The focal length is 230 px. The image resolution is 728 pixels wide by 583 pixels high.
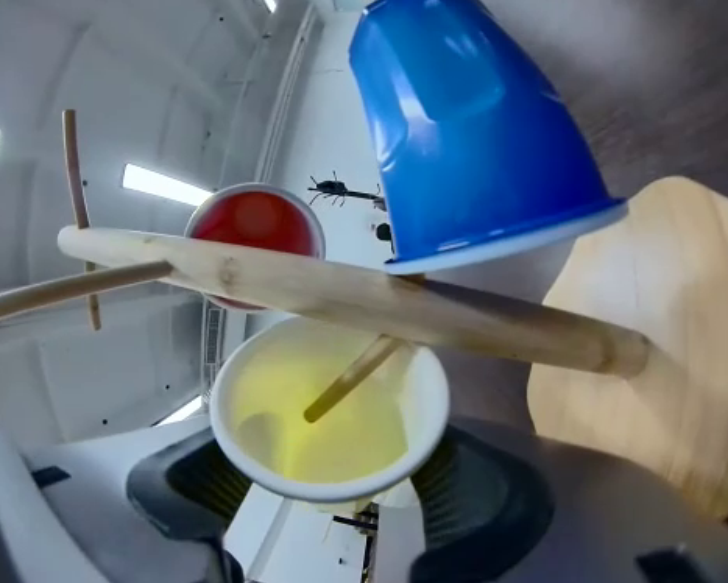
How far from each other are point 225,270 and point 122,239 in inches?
2.74

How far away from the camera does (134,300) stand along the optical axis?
178.1 cm

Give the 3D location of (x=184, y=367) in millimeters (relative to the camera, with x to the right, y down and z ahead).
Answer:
(-2623, 1140, 2815)

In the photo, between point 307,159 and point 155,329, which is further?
point 307,159

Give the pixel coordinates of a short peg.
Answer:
[359, 374]

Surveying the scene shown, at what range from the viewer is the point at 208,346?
9.135 feet

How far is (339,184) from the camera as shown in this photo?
2193mm

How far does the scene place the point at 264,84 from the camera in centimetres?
298.9

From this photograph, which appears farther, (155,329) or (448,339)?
(155,329)

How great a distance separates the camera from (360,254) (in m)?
3.290

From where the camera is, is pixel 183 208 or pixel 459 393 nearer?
pixel 459 393

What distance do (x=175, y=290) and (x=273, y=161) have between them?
2294mm

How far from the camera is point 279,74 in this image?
116.56 inches

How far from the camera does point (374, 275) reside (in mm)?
77

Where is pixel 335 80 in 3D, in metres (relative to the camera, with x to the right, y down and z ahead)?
(-0.353, -3.413, 3.041)

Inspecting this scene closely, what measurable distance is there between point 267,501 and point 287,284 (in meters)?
4.108

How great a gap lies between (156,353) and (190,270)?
349.0 centimetres

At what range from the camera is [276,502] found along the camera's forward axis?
2566 mm
